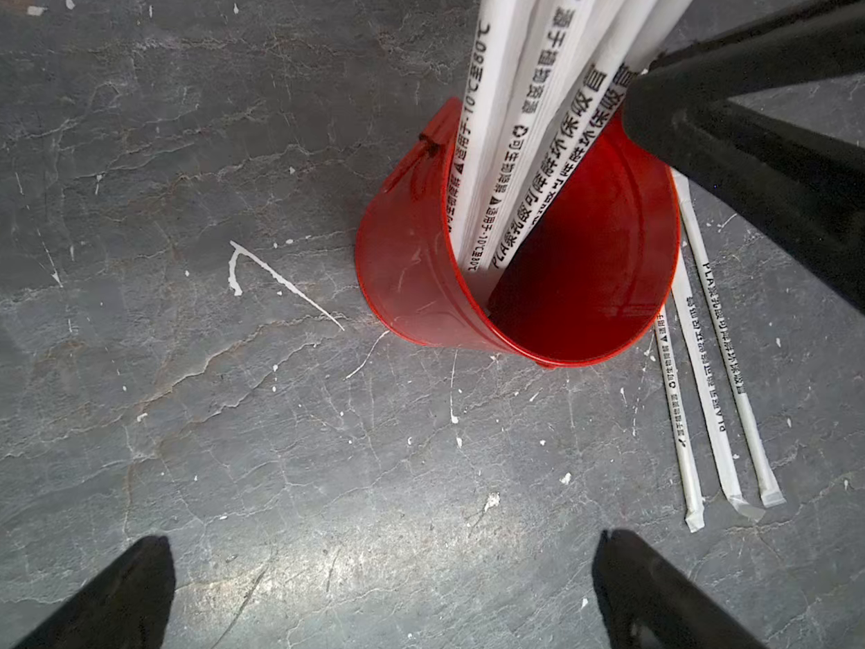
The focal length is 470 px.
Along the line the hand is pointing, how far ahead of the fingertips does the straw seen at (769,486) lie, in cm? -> 18.1
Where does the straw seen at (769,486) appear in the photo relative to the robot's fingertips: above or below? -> above
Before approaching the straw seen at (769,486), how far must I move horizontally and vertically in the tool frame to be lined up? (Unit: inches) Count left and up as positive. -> (-10.9, -6.9)
